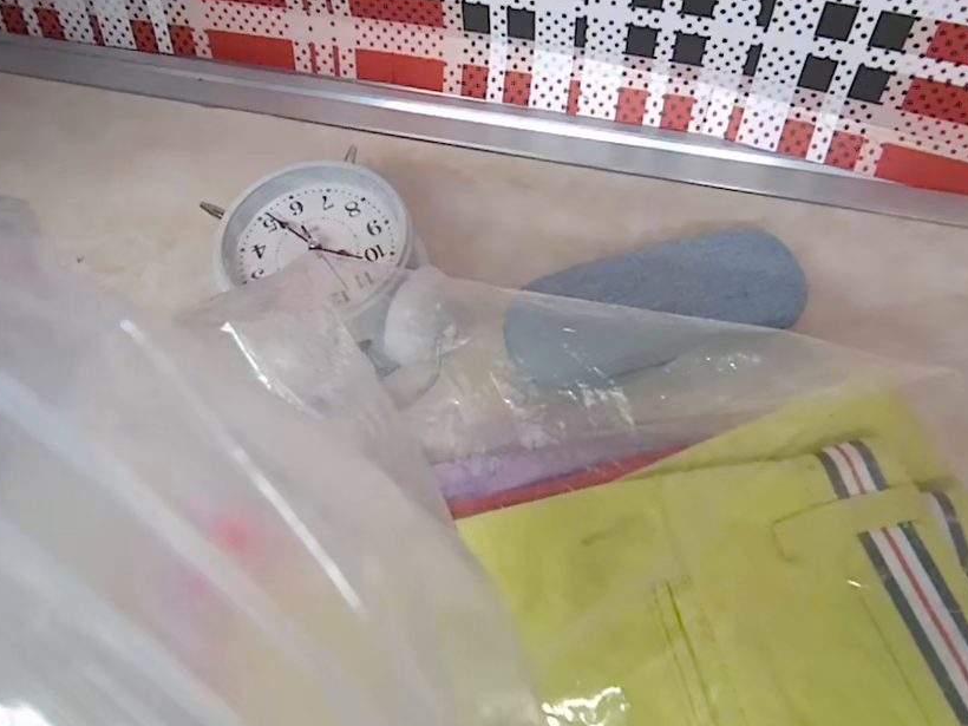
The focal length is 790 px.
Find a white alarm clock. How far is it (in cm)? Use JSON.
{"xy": [320, 211], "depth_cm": 44.0}
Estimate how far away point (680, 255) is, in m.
0.469
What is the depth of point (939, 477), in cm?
33.0
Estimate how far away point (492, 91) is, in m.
0.558
